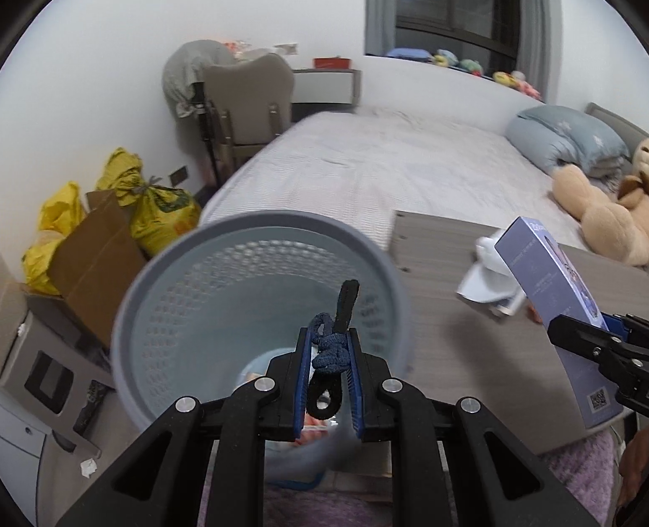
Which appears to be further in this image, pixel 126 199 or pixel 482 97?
pixel 482 97

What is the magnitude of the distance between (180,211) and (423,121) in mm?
1411

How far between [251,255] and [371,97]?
1647 mm

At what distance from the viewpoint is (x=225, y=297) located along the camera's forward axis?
319 mm

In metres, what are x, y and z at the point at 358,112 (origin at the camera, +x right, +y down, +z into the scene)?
(0.194, -0.881, 1.303)

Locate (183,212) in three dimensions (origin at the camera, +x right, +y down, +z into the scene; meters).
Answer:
(-0.670, -0.247, 1.075)

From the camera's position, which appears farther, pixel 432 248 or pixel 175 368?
pixel 432 248

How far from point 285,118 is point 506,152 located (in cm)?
117.8

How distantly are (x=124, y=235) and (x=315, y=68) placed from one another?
121.9 centimetres

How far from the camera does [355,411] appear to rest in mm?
70

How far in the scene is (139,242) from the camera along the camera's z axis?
1018mm

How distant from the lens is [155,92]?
3.081 feet

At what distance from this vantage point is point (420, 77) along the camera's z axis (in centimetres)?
129.2

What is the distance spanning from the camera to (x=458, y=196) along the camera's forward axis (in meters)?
0.585

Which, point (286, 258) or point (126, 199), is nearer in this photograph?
point (286, 258)

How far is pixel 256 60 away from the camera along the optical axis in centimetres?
81.6

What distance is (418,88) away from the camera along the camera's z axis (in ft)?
4.401
